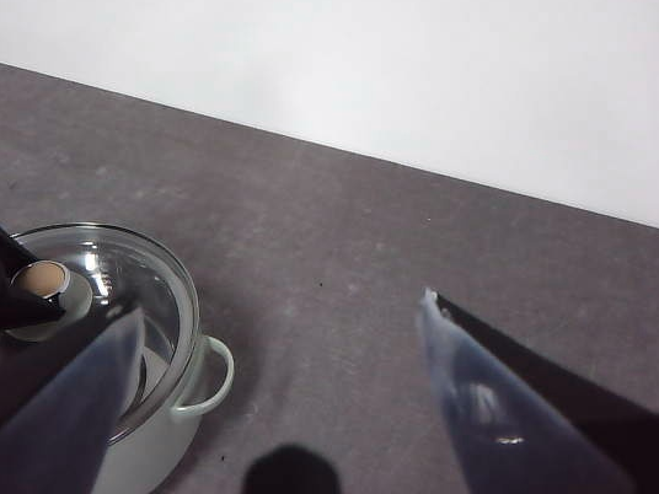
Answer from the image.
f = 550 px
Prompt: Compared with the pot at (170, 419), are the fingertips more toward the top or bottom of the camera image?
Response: Top

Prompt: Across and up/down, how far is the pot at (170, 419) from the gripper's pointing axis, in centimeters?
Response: Left: 9 centimeters and down: 25 centimeters

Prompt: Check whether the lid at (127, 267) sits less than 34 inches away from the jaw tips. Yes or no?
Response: Yes

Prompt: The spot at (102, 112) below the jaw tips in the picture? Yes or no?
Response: No

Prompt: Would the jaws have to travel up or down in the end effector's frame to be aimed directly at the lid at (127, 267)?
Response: Down

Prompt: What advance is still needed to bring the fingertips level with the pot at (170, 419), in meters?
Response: 0.23 meters

